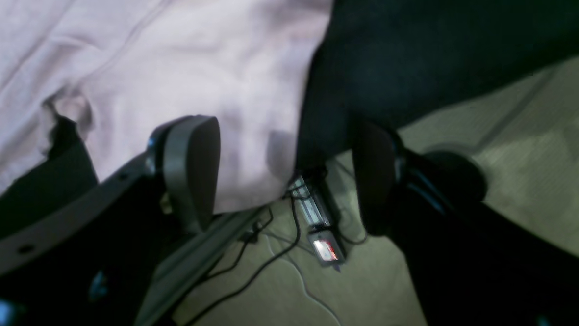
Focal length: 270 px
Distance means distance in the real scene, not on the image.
how far is it the spot at pixel [247, 139] to the spot at pixel [312, 233]
Tell me briefly. Answer: Best guess: 83.1 cm.
Give an estimate of the distance between the spot at pixel [207, 18] and the spot at pixel [286, 256]. Tell me briefly. Answer: They're about 107.9 cm apart.
Estimate the camera's range to the spot at pixel [541, 10]. Tell me briefly. Answer: The camera is 10.6 cm from the spot at pixel [541, 10].
Work out whether the spot at pixel [513, 61] or the spot at pixel [286, 256] is the more distant one. Tell me briefly. Answer: I'd go with the spot at pixel [286, 256].
need distance the spot at pixel [541, 10] to the spot at pixel [515, 55]
Tell me briefly. Answer: Around 1.8 cm.
